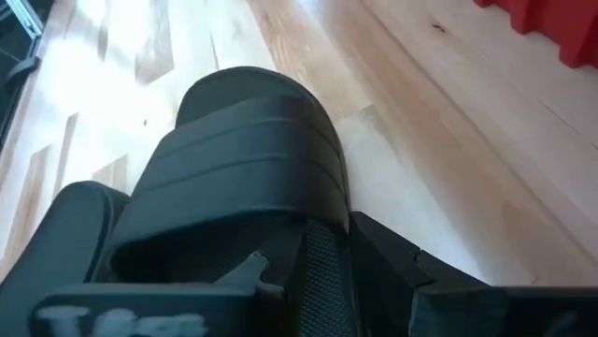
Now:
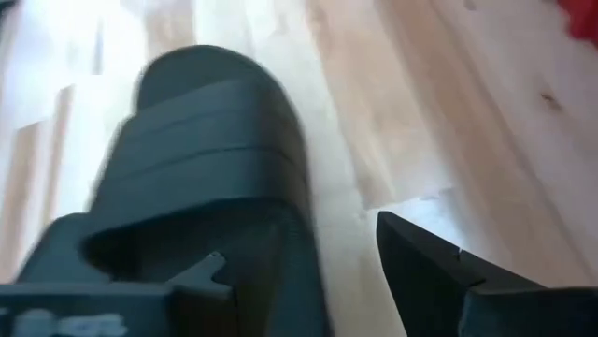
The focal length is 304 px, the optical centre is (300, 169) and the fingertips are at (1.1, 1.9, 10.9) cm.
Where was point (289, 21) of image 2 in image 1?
[242, 27]
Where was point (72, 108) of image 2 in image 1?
[74, 132]
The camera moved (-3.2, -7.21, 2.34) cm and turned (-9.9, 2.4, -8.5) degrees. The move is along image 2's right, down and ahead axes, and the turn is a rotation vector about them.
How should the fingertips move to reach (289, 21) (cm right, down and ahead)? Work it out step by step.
Same point in image 1: (242, 27)
Lens distortion: small
Without the rotation = (242, 27) rotated by (9.9, -2.4, 8.5) degrees = (250, -54)
Shift in y = -54 - 21 = -75 px
Pixels from centre = -54 - 169 = -223 px
Depth = (focal length · move down - pixels from centre · move ahead) / shift = (304 · (-7.21) - (-223) · 2.34) / (-75) = (-2191.84 - (-521.82)) / (-75) = -1670.02 / (-75) = 22.3 cm
Right of the camera = (x - centre x) · depth / focal length = (289 - 300) · 22.3 / 304 = -0.8 cm
Down from the camera = (y - centre y) · depth / focal length = (21 - 169) · 22.3 / 304 = -10.9 cm
From the fingertips = (right, down, depth) - fingertips = (-0.8, -10.9, 22.3) - (1.1, 1.9, 10.9) = (-1.9, -12.8, 11.4) cm
Would closing now pinch that exact spot? no
